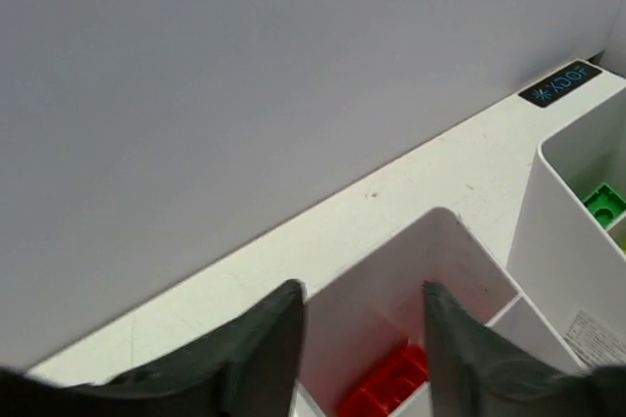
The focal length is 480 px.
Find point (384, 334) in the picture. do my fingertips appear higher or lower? The fingertips are higher in the picture.
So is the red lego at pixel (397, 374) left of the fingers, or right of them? right
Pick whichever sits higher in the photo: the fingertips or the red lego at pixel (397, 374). The fingertips are higher in the photo.
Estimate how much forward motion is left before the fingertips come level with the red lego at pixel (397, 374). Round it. 0.02 m in the pointing direction.
